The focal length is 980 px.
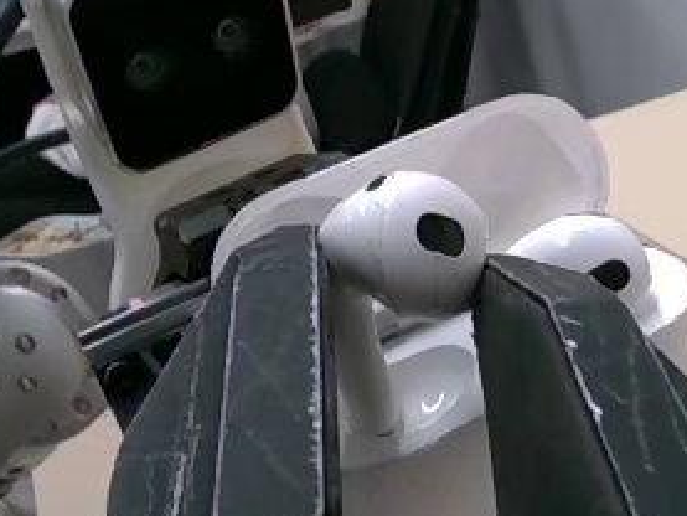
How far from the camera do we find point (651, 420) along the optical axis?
0.227 ft

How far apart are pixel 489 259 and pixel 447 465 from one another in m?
0.030

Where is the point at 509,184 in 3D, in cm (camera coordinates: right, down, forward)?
(2.3, -1.0, 13.6)

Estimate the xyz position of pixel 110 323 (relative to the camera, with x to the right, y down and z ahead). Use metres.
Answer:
(-0.041, 0.012, 0.174)

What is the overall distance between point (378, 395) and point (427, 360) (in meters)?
0.015

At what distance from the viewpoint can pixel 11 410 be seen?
275 millimetres

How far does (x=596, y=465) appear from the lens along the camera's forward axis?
66mm

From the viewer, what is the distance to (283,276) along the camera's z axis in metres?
0.083

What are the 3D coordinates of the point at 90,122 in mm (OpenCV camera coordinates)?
(-50, -27, 193)

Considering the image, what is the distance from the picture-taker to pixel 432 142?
134 mm

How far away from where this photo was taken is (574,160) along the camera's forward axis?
0.451 feet

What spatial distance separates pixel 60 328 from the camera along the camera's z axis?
26.6 centimetres

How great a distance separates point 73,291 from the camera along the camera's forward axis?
26.5 cm

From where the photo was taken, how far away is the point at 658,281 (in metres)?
0.136
